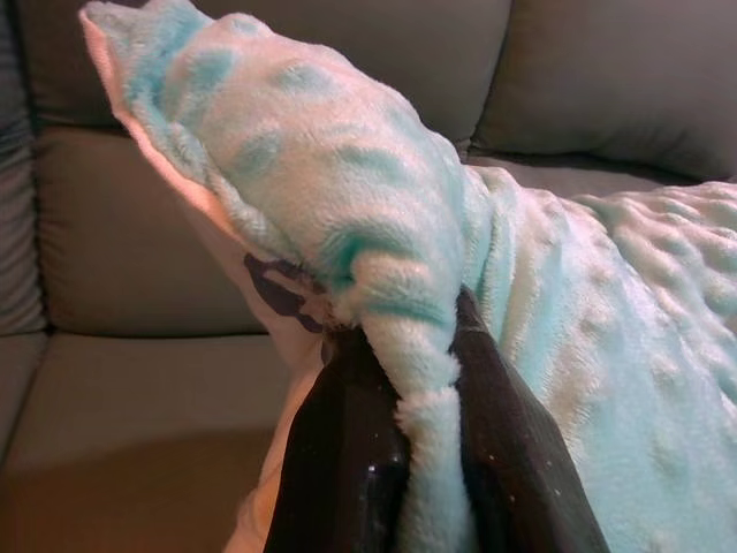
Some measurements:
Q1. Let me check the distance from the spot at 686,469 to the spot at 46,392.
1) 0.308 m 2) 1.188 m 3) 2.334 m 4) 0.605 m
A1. 4

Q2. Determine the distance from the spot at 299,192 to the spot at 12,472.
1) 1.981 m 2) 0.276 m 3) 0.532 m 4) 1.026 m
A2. 3

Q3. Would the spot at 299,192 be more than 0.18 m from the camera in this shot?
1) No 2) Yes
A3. 1

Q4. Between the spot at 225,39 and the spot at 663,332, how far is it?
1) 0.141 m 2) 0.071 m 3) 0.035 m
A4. 1

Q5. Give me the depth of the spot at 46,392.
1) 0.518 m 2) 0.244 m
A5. 1

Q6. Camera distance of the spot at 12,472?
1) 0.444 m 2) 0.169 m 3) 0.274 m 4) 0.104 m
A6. 1

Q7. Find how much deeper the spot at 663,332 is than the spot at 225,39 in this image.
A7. 0.020 m.

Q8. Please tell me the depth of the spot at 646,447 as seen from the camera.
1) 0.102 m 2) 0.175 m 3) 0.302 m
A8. 1

